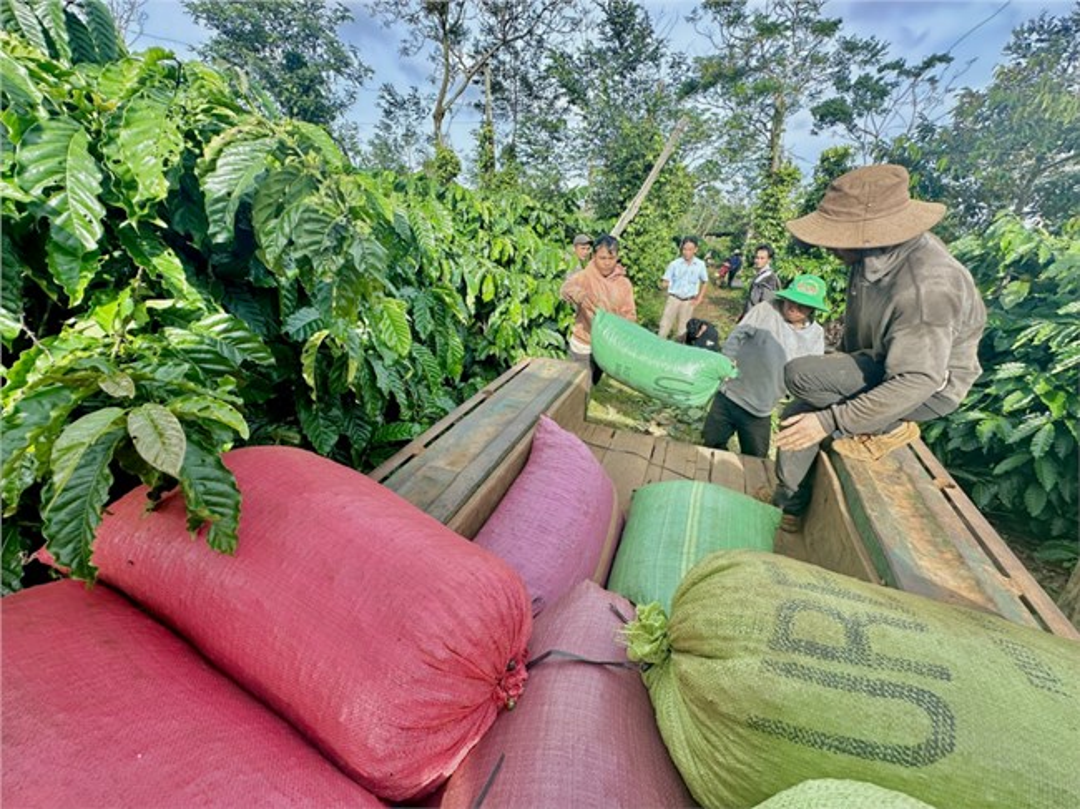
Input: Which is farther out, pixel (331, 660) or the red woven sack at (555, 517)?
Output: The red woven sack at (555, 517), it's more distant.
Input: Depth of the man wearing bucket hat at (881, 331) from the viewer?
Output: 5.5 feet or so.
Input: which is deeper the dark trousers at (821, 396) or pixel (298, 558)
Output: The dark trousers at (821, 396).
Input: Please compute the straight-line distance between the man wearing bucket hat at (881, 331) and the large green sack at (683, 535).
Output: Around 2.7 feet.
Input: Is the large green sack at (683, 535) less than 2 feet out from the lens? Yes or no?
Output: No.
